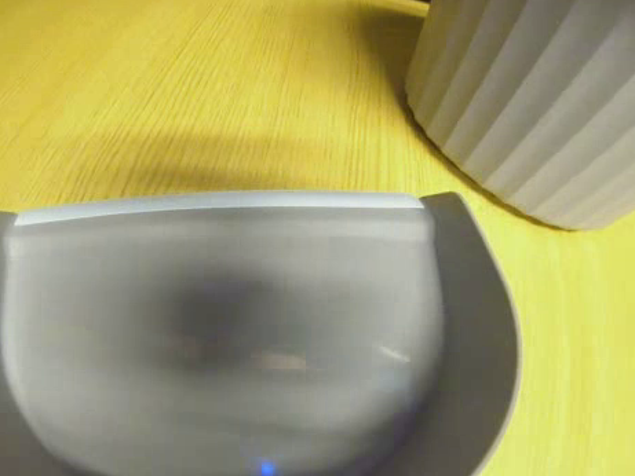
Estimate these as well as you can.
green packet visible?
No.
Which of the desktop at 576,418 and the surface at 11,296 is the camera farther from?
The desktop at 576,418.
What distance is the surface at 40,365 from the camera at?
5.2 inches.
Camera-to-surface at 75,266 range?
6.1 inches.
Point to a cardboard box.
Not in the image.
